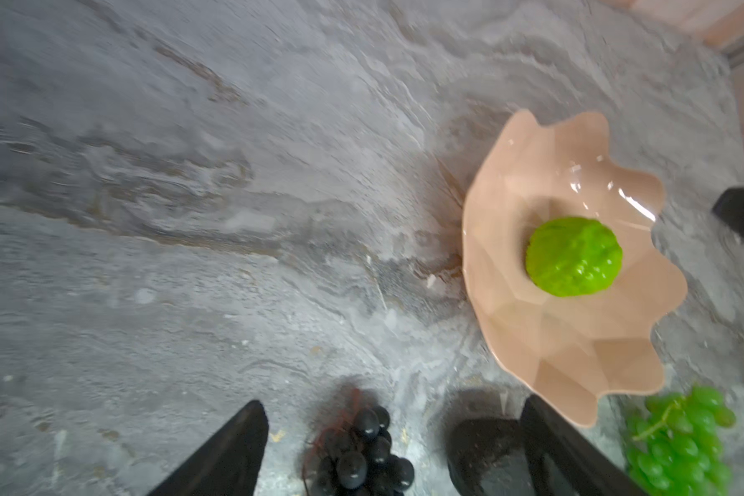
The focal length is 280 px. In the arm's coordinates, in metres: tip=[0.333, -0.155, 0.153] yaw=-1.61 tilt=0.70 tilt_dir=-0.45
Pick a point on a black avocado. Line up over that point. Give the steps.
Black avocado: at (481, 451)
Where the gripper would land: (333, 351)
Offset right in the picture ≈ 0.107 m
Offset up in the picture ≈ -0.069 m
Picture right, in the arm's axes = (cos(yaw), sin(yaw)) = (cos(-1.61), sin(-1.61)) = (-0.039, -0.999)
Picture up, in the arm's axes = (-sin(yaw), cos(yaw)) = (0.999, -0.039)
Move = offset right × picture right + offset up × picture up = 0.107 × (-0.039, -0.999) + (-0.069) × (0.999, -0.039) = (-0.073, -0.104) m
Goal = tip + move = (0.333, -0.155) + (-0.073, -0.104) = (0.260, -0.259) m
Length of the move = √((-0.073)² + (-0.104)²) = 0.127 m
Lined up already (within 0.02 m)? 0.127 ≥ 0.02, so no
